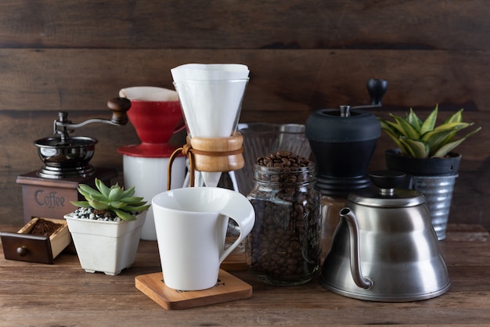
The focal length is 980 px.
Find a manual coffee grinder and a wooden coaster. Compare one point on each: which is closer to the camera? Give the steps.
Manual coffee grinder: pixel (343, 152), depth ≈ 117.8 cm
Wooden coaster: pixel (192, 297), depth ≈ 103.8 cm
Comparison: 103.8 < 117.8
Closer to the camera: wooden coaster
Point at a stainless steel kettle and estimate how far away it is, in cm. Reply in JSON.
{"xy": [386, 246], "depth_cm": 105.1}
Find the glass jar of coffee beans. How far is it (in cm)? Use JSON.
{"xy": [286, 220], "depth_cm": 109.5}
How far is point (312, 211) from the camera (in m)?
1.104
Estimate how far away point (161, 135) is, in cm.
125.8
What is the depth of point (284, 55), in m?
1.316
